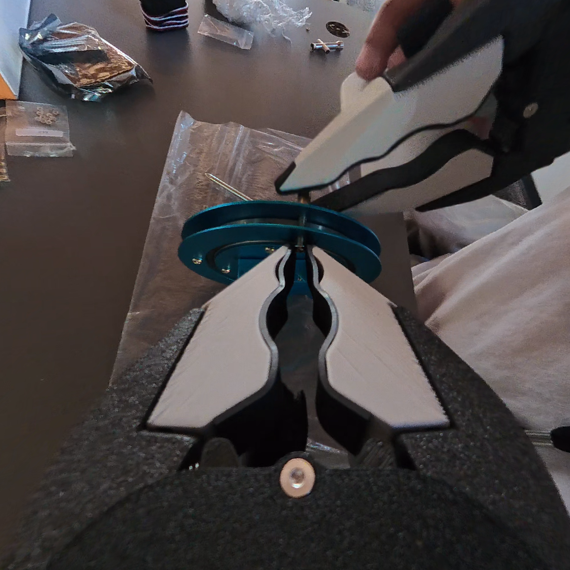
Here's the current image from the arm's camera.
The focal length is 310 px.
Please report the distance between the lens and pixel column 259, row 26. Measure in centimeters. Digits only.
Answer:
39.0
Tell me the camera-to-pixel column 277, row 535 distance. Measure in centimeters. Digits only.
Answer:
4.6
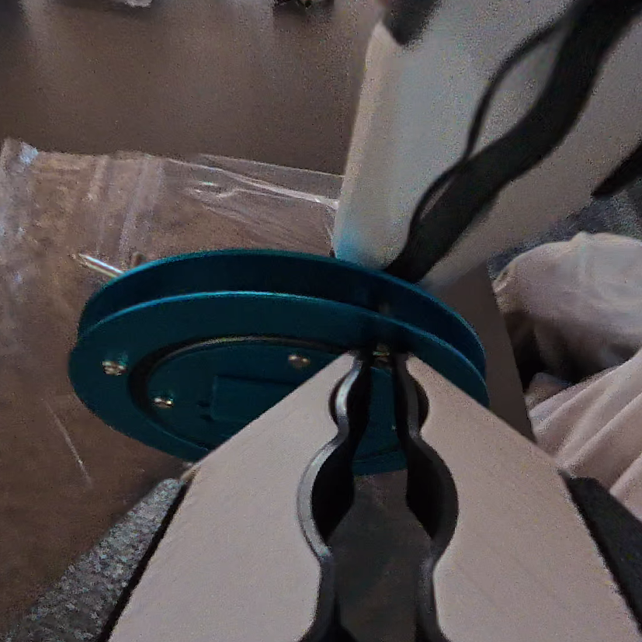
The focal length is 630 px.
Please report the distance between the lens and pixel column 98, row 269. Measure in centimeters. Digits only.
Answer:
28.2
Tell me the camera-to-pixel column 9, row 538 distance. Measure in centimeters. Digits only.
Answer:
20.8
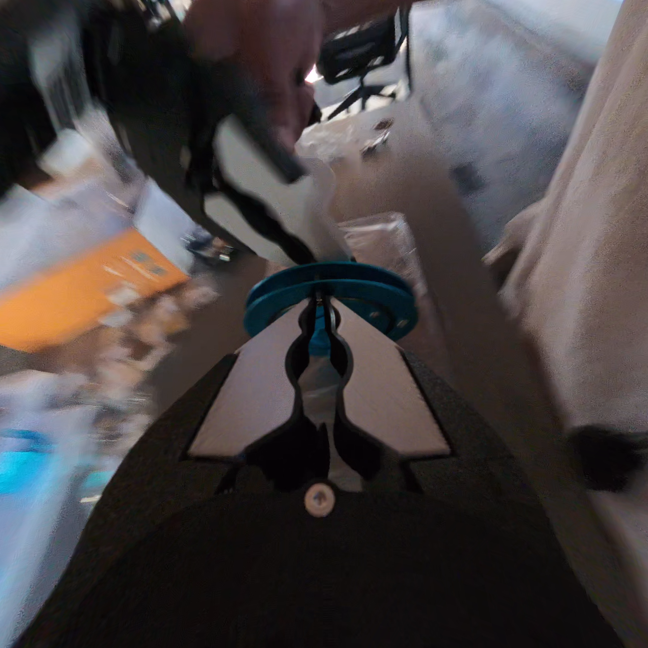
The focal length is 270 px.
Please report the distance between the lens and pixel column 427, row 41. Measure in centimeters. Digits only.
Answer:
254.9
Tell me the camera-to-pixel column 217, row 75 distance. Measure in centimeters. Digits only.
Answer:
11.0
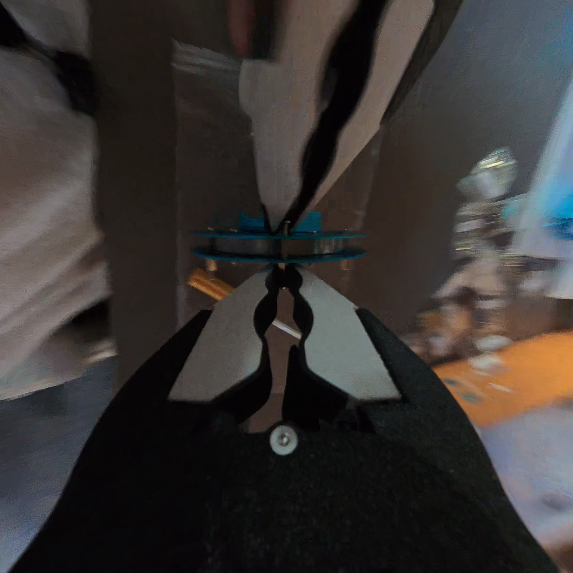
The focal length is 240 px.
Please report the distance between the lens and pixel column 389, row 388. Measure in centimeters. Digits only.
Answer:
6.6
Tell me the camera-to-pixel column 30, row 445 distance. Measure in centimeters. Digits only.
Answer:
105.4
